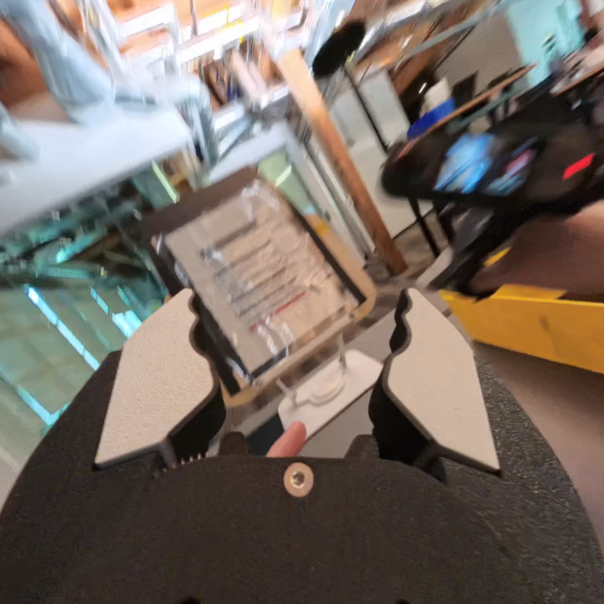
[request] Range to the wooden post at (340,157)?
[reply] approx. 287.2 centimetres
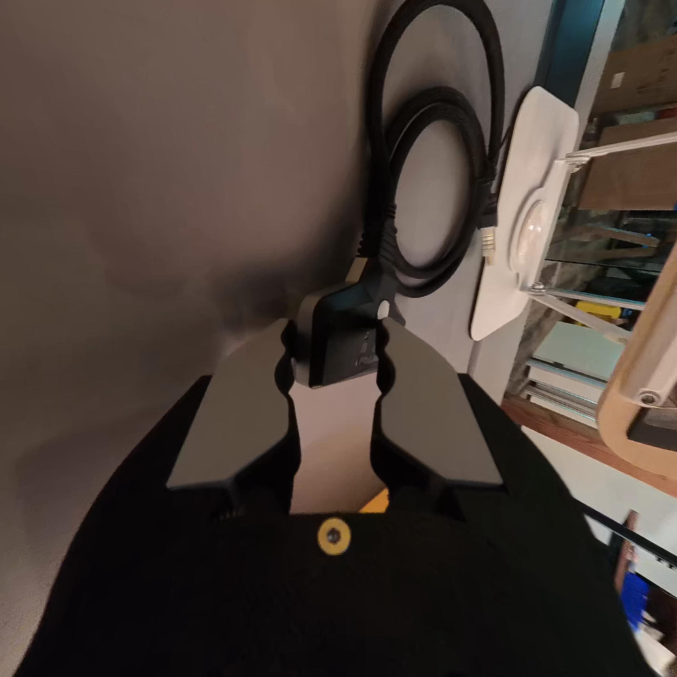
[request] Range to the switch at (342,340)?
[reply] approx. 12.7 centimetres
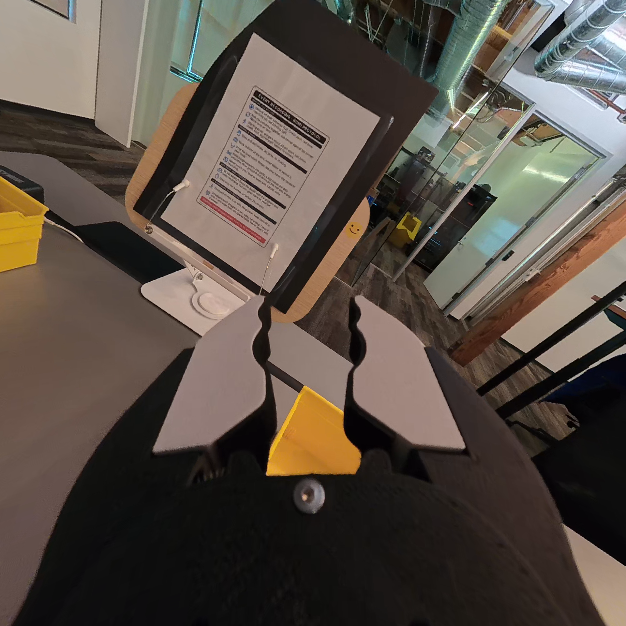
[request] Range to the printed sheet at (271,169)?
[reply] approx. 38.1 centimetres
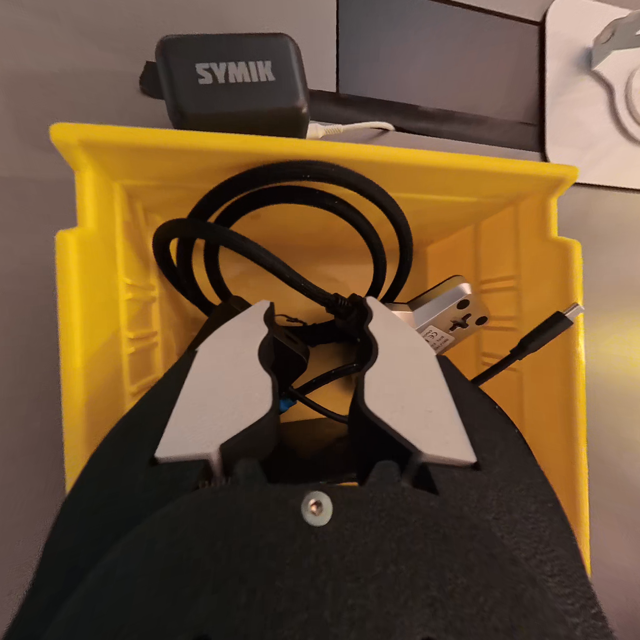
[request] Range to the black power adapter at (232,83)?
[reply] approx. 13.8 centimetres
